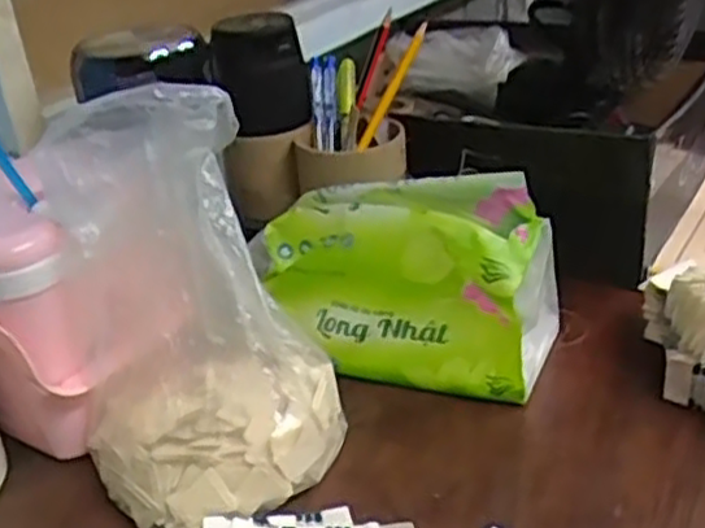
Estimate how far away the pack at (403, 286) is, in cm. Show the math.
Opposite edges: (254, 266), (555, 266)
Actual size ≈ 20.1 cm
Size in the image = 555 − 254 = 301 px
Focal length ≈ 860 px
Distance from the camera = focal length × actual size / size in the image = 860 × 20.1 / 301 = 57.4 cm
